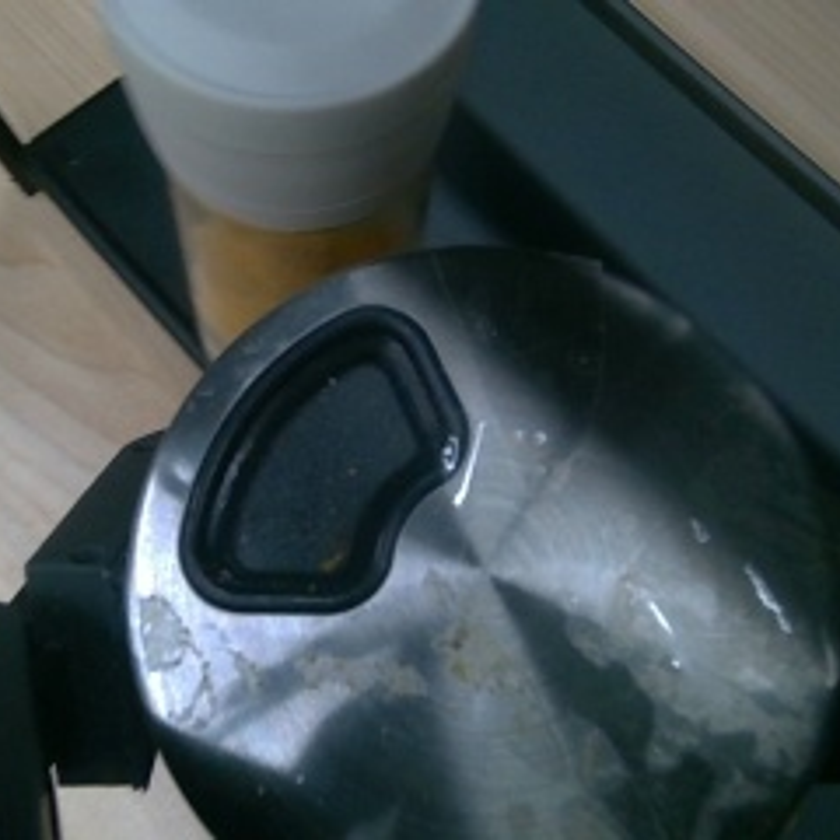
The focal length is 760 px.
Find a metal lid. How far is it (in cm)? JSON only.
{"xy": [491, 579], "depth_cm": 6.7}
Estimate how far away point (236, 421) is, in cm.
7.1
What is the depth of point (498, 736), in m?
0.06
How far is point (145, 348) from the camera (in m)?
0.26
